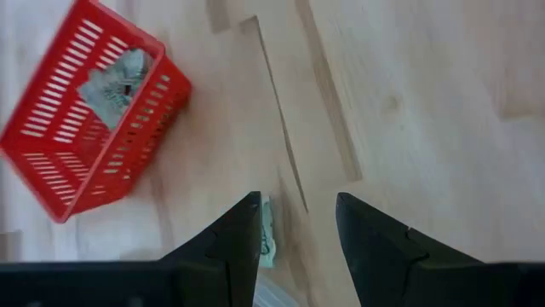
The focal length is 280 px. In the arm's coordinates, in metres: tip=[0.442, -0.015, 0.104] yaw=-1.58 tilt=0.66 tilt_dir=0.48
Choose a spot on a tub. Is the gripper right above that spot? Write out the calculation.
Tub: pixel (89, 145)
Going straight down, the gripper lands at: (334, 210)
Error right in the picture ~ -0.236 m
Error up in the picture ~ 0.065 m
Picture right, in the arm's axes = (cos(yaw), sin(yaw)) = (cos(-1.58), sin(-1.58)) = (-0.009, -1.000)
Picture up, in the arm's axes = (-sin(yaw), cos(yaw)) = (1.000, -0.009)
Move = error right * picture right + error up * picture up = -0.236 * (-0.009, -1.000) + 0.065 * (1.000, -0.009) = (0.067, 0.235) m
Target = tip + move = (0.442, -0.015) + (0.067, 0.235) = (0.509, 0.220) m
Distance to move = sqrt(0.067**2 + 0.235**2) = 0.244 m
Lined up (within 0.02 m)? 0.244 >= 0.02, so no
